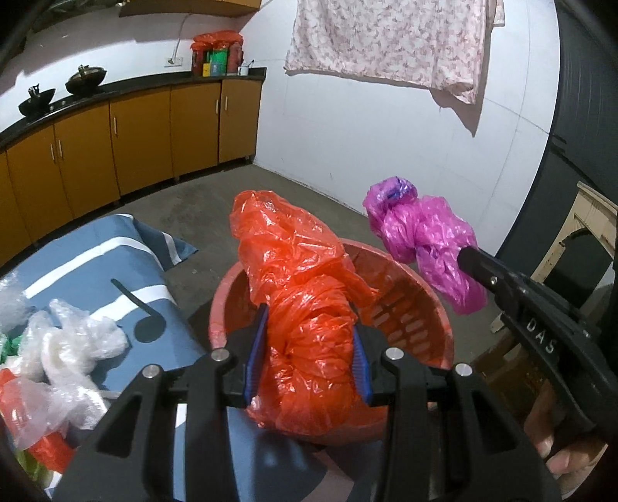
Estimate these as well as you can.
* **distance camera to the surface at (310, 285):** 4 inches.
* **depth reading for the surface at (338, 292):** 4 inches.
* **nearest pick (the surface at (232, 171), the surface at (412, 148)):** The surface at (412, 148).
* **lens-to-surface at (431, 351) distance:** 9 inches.
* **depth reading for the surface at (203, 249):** 41 inches.
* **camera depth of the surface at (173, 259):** 22 inches.
